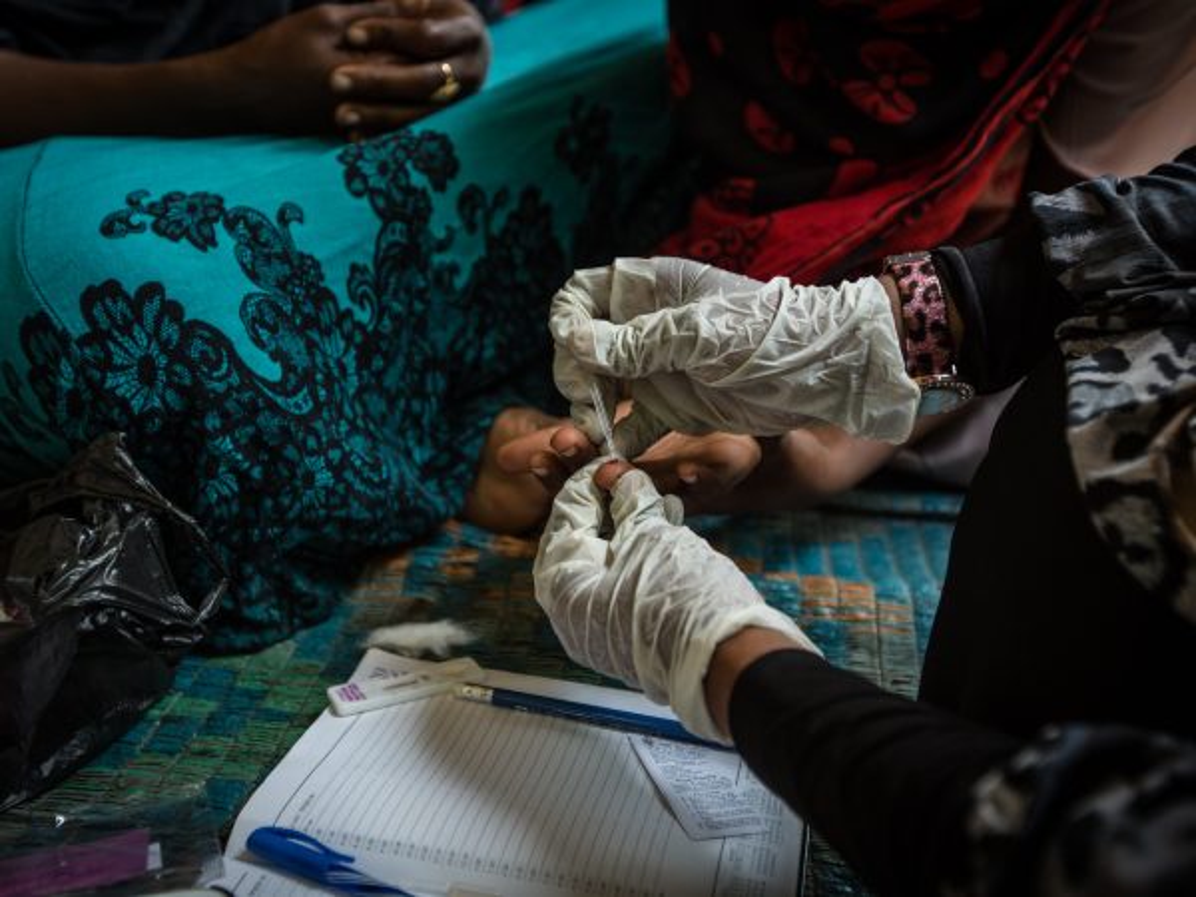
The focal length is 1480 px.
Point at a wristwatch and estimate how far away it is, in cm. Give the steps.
Pixel: (927, 333)
Endpoints: (907, 254), (945, 411)
Span in the image = sqrt((945 - 907)**2 + (411 - 254)**2) = 162 px
Actual span ~ 7.5 cm
Distance = focal length * actual span / span in the image = 1480 * 7.5 / 162 = 68.5 cm
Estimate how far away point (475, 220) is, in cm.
89.1
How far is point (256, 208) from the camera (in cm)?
78.8
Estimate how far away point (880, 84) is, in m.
0.85
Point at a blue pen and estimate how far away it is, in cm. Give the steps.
Pixel: (583, 714)
Endpoints: (457, 688), (728, 748)
Span in the image = sqrt((728 - 457)**2 + (748 - 688)**2) = 278 px
Actual span ~ 13.1 cm
Distance = focal length * actual span / span in the image = 1480 * 13.1 / 278 = 69.7 cm
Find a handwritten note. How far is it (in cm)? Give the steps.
Pixel: (702, 788)
Endpoints: (632, 738), (766, 830)
Span in the image = sqrt((766 - 632)**2 + (830 - 738)**2) = 163 px
Actual span ~ 7.3 cm
Distance = focal length * actual span / span in the image = 1480 * 7.3 / 163 = 66.3 cm
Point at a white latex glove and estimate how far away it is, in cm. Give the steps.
Pixel: (726, 353)
Endpoints: (555, 337), (917, 389)
Span in the image = sqrt((917 - 555)**2 + (389 - 337)**2) = 366 px
Actual span ~ 17.0 cm
Distance = focal length * actual span / span in the image = 1480 * 17.0 / 366 = 68.7 cm
